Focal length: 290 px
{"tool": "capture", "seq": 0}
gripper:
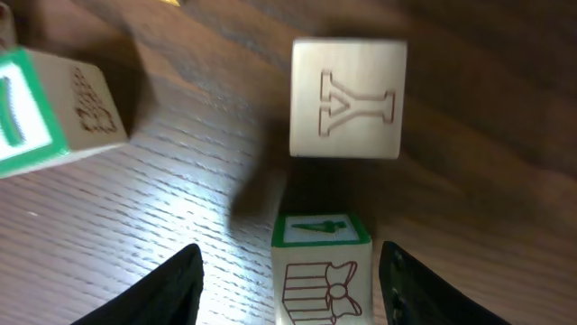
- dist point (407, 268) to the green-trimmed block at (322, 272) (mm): 23
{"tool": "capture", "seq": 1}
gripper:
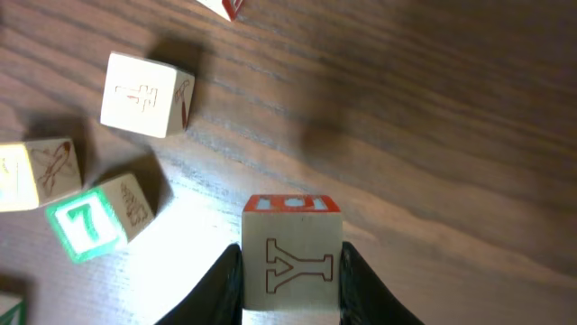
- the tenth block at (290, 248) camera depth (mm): 85
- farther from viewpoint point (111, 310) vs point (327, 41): point (111, 310)
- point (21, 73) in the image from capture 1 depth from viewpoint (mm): 151
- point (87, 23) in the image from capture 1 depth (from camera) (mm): 146
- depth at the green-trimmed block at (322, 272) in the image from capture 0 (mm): 86
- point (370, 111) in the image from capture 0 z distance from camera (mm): 76
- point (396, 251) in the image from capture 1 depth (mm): 171
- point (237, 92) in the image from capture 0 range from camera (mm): 106
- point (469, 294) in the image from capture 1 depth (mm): 177
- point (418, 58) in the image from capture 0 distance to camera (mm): 103
